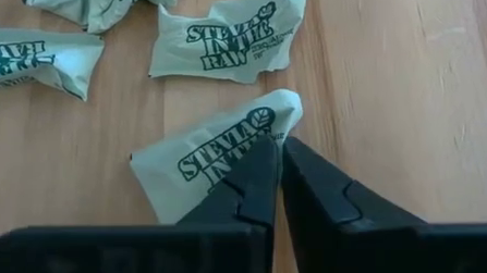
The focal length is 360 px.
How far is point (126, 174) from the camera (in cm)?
10.8
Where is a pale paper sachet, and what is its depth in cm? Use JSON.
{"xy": [184, 163], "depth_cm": 10.6}
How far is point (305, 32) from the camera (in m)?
0.124
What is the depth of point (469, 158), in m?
0.114
